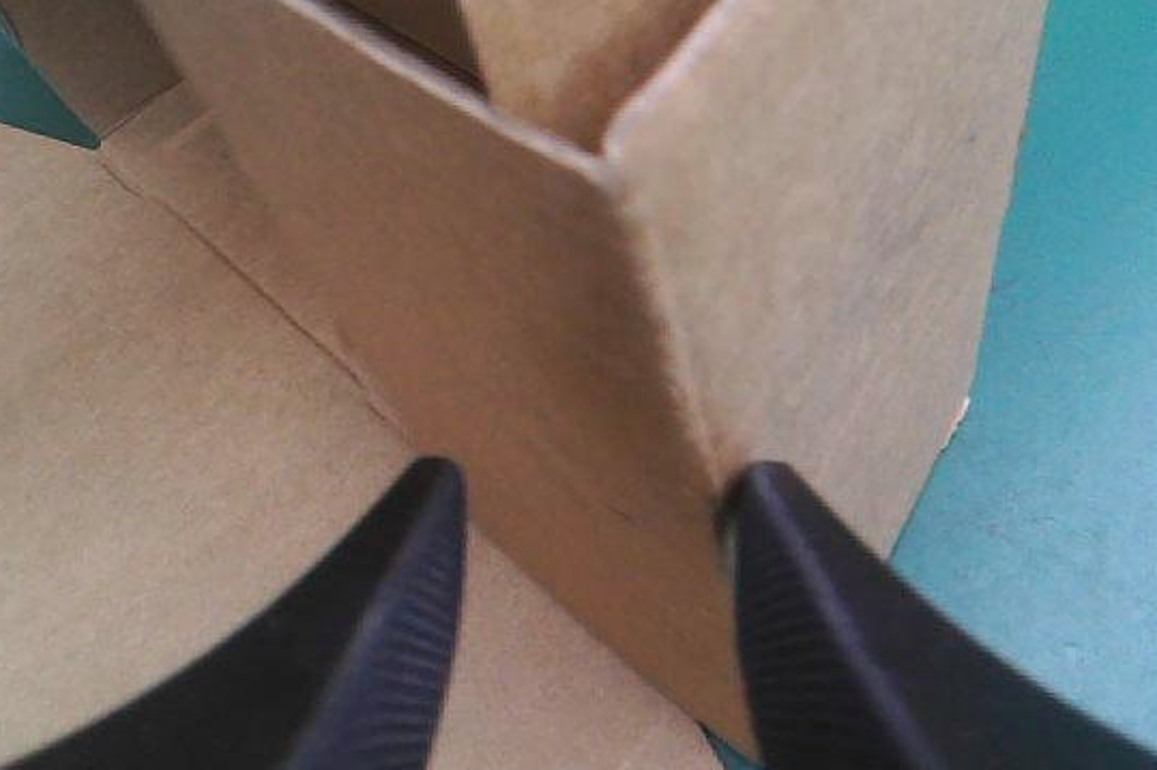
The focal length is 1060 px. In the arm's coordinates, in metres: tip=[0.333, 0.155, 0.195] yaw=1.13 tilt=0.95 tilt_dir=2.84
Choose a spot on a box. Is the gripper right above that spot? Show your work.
Box: at (711, 284)
Where the gripper would land: (679, 683)
Error right in the picture: about 0.016 m
Error up in the picture: about 0.012 m
Picture right, in the arm's axes = (cos(yaw), sin(yaw)) = (cos(1.13), sin(1.13)) = (0.427, 0.904)
Picture up, in the arm's axes = (-sin(yaw), cos(yaw)) = (-0.904, 0.427)
Move = error right * picture right + error up * picture up = 0.016 * (0.427, 0.904) + 0.012 * (-0.904, 0.427) = (-0.004, 0.020) m
Target = tip + move = (0.333, 0.155) + (-0.004, 0.020) = (0.329, 0.175) m
Distance to move = sqrt((-0.004)^2 + 0.020^2) = 0.02040 m
Lined up (within 0.02 m)? 0.02040 >= 0.02, so no
